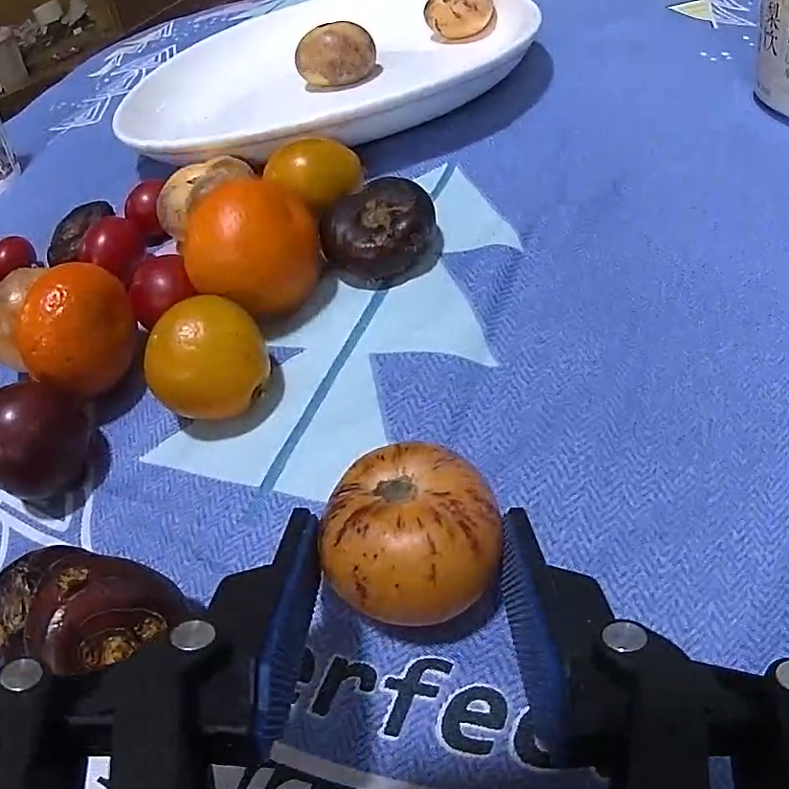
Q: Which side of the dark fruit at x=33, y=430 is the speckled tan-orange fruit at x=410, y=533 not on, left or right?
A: Left
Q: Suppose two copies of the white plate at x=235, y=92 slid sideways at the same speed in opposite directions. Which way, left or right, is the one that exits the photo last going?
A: Right
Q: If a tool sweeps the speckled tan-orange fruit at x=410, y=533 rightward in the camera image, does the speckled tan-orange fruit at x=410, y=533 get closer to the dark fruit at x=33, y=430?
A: No
